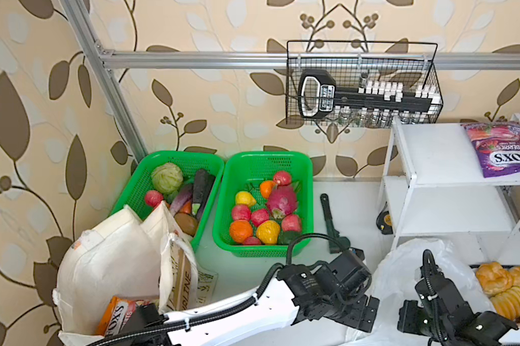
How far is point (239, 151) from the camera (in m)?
1.182
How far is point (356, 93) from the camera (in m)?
0.835
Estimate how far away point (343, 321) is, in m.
0.703
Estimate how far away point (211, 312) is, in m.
0.480
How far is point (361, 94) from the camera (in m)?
0.836
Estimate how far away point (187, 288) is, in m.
0.834
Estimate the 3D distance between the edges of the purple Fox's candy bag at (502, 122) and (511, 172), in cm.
13.9
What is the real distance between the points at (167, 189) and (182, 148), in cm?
14.6
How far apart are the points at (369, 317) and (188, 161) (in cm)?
78.0
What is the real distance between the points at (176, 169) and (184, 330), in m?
0.791
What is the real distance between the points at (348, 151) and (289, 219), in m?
0.303
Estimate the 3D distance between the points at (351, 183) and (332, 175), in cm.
7.1
